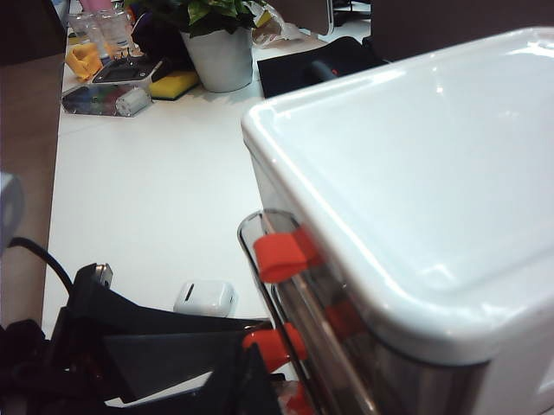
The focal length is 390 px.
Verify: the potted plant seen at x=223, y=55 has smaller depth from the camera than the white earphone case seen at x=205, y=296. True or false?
False.
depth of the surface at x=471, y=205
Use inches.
4.0 in.
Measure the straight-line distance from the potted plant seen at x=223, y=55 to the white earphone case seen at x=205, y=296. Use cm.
54.2 cm.
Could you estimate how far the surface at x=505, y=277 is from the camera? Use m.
0.081 m.
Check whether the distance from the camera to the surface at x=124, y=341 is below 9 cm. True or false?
False.
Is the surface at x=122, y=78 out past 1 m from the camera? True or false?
False.
